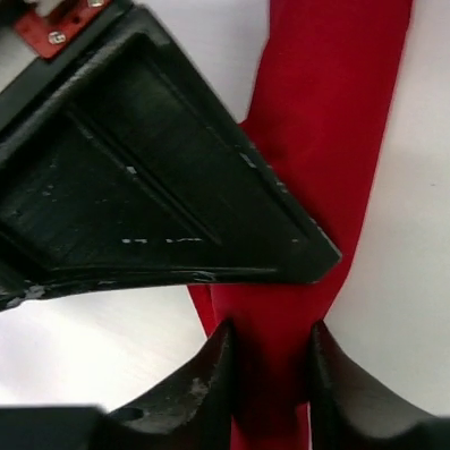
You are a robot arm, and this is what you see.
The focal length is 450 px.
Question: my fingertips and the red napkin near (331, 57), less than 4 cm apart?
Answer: no

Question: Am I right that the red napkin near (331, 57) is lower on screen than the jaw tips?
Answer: no

